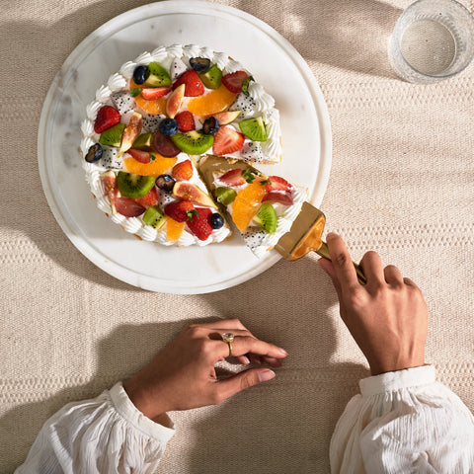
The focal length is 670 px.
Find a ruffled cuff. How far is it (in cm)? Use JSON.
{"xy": [397, 380], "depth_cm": 67.1}
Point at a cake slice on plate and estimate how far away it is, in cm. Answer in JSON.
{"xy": [253, 199], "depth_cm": 64.8}
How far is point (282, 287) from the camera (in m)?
0.73
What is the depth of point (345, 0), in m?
0.72
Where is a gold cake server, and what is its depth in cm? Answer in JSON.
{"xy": [300, 224], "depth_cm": 67.6}
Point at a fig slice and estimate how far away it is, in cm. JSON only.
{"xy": [192, 194], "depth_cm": 64.8}
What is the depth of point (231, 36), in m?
0.70
